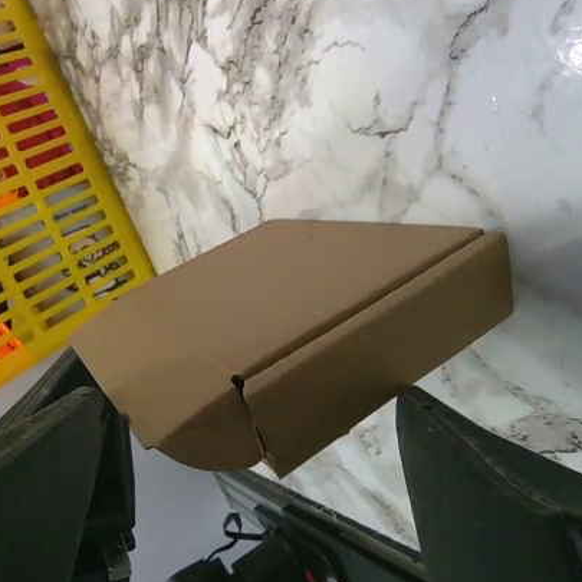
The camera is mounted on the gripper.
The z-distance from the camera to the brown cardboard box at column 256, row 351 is 136 millimeters.
